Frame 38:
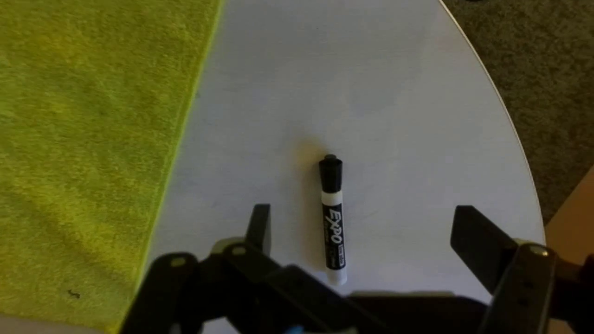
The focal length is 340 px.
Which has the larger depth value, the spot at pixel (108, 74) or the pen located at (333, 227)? the pen located at (333, 227)
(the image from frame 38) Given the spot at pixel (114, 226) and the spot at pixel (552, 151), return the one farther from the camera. the spot at pixel (552, 151)
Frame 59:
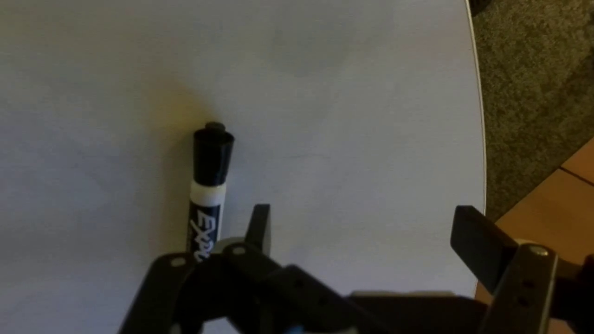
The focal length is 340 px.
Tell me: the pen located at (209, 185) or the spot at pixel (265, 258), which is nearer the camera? the spot at pixel (265, 258)
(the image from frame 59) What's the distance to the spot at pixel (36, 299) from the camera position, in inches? 7.5in
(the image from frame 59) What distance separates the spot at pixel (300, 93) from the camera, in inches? 6.6in
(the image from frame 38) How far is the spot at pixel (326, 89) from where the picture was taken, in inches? 9.9in
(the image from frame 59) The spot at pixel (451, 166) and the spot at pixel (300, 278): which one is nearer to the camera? the spot at pixel (300, 278)
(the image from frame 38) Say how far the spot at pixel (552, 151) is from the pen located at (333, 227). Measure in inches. 47.8in
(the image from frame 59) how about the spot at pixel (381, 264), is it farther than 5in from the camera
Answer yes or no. yes
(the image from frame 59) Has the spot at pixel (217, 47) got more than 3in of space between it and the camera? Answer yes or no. yes
